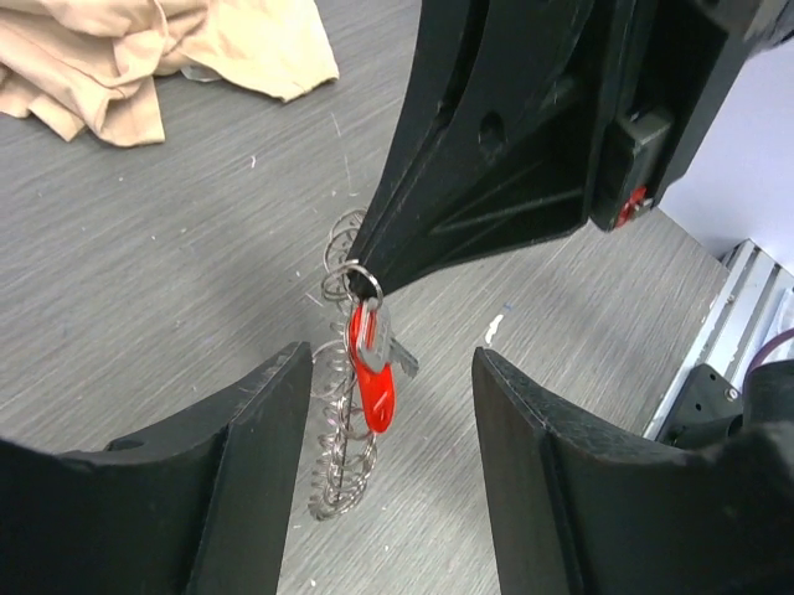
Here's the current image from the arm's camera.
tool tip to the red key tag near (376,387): 22mm
